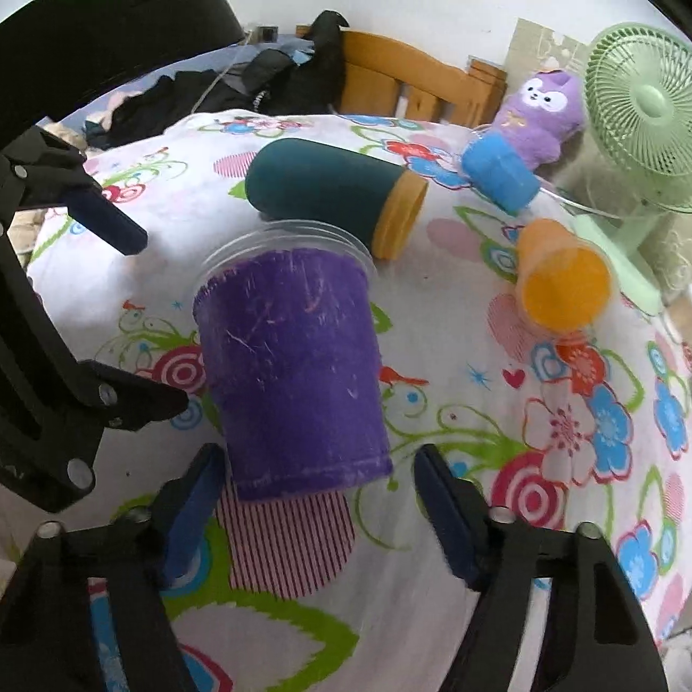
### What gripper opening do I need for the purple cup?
5.5 centimetres, roughly.

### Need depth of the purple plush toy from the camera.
Approximately 30.1 centimetres.

